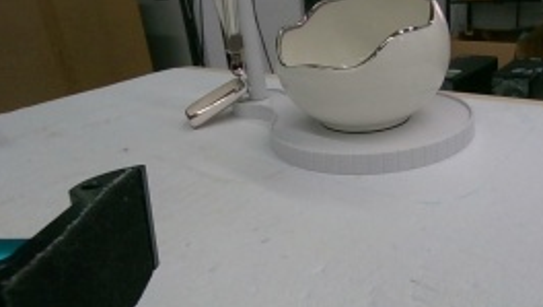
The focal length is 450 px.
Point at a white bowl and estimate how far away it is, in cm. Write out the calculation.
Pixel: (346, 77)
Edge pixels: (288, 94), (447, 25)
Apparent size = sqrt((447 - 288)^2 + (94 - 25)^2) = 173 px
True size: about 12.3 cm
Distance from the camera = focal length * true size / apparent size = 450 * 12.3 / 173 = 32.0 cm
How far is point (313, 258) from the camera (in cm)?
22.5
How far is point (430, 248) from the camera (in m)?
0.222
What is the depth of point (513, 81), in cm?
156.8
